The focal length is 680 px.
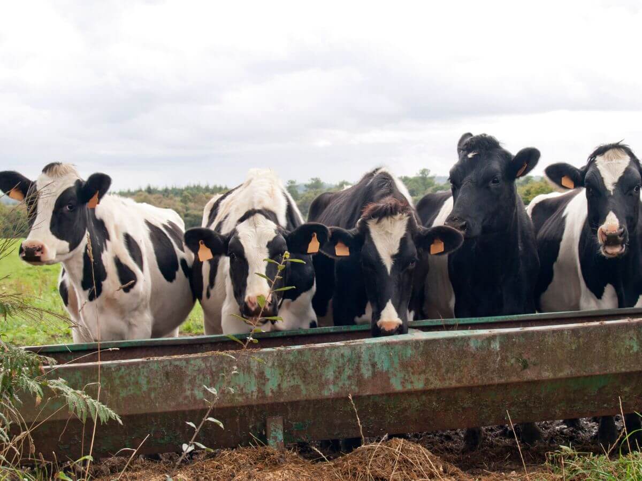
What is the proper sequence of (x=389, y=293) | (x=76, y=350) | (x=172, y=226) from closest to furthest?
1. (x=76, y=350)
2. (x=389, y=293)
3. (x=172, y=226)

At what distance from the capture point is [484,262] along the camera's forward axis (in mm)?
6156

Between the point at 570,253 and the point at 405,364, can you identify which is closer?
the point at 405,364

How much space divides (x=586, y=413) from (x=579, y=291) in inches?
101

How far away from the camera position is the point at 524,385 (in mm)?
3693

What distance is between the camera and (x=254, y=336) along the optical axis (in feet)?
14.6

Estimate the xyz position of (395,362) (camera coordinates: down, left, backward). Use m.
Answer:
(0.63, -0.38, -3.52)

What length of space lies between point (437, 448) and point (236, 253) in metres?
2.14

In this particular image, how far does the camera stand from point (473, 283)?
6.23 meters

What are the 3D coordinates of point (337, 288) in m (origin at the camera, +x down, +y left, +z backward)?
(0.42, -0.14, -5.97)

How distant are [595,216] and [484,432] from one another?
2.06m

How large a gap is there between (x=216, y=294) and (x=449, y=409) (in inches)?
126

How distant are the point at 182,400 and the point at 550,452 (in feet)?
6.31

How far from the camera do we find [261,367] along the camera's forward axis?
11.1ft

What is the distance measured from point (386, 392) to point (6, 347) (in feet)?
6.04

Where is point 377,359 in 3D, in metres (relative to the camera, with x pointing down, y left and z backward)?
(0.61, -0.29, -3.50)

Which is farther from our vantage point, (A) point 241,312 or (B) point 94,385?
(A) point 241,312

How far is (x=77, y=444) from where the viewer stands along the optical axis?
3.47 m

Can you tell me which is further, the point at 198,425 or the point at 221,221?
the point at 221,221

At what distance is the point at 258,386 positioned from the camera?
3398mm

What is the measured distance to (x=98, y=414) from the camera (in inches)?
130

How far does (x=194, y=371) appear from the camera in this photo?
3350 mm

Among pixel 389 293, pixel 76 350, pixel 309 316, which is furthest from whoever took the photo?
pixel 309 316
